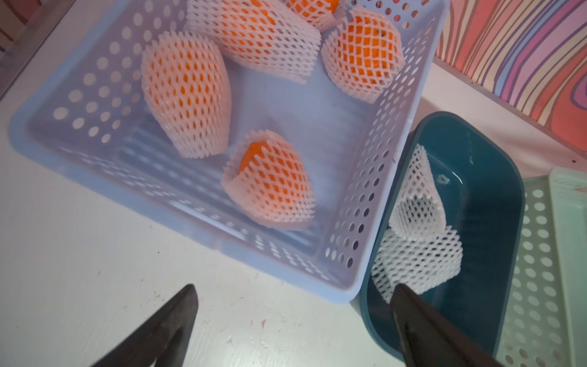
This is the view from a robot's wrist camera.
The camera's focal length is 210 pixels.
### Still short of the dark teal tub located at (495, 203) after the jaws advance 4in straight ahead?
yes

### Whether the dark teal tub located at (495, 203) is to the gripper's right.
yes

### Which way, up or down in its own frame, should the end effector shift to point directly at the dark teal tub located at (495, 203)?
In the end effector's frame, pointing straight at the dark teal tub located at (495, 203) requires the gripper to move down.

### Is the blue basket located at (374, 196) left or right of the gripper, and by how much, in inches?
For the blue basket located at (374, 196): 2.9in to the right.

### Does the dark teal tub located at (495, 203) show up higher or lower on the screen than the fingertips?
In the picture, the dark teal tub located at (495, 203) appears higher than the fingertips.

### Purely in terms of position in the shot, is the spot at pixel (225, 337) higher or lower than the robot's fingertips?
In the shot, the spot at pixel (225, 337) appears lower than the robot's fingertips.

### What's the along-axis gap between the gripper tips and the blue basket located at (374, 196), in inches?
3.8in from the fingertips.

